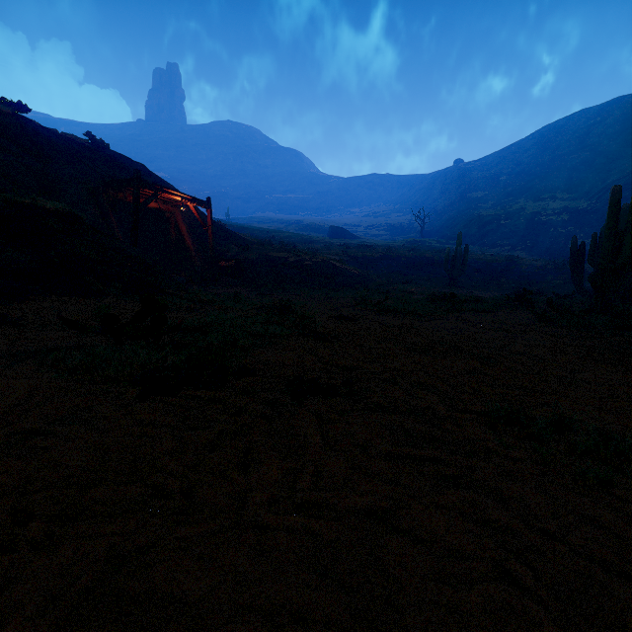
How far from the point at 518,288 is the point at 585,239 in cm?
3388

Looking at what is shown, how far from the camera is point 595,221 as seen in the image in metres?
44.4

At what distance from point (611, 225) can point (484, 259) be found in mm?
24319

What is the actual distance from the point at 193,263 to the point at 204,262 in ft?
2.55

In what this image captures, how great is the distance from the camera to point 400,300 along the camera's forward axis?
9117 millimetres

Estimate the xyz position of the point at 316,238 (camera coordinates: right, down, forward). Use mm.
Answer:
(82, -12810, 52219)

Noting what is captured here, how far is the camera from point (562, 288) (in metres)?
24.8

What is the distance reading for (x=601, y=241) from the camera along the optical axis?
1377cm

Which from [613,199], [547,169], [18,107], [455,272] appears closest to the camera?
[613,199]

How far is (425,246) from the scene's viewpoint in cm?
5019

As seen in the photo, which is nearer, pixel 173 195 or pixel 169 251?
pixel 173 195

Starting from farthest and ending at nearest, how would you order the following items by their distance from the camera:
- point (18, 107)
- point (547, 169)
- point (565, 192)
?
1. point (547, 169)
2. point (565, 192)
3. point (18, 107)

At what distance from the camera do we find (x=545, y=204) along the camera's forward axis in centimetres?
5600

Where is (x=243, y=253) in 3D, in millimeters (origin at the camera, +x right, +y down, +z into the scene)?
(-4809, -4155, 20938)

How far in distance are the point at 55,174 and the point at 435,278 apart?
89.1 feet

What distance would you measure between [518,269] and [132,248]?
31.3 meters

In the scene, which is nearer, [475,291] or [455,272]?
[475,291]

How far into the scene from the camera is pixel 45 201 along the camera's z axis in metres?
8.73

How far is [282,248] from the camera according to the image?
24.6 metres

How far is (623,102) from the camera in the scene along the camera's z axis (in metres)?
69.1

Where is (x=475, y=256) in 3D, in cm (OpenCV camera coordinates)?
(1711, -641, 3391)

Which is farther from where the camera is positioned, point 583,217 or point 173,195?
point 583,217

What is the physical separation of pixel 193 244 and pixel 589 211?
56677 mm
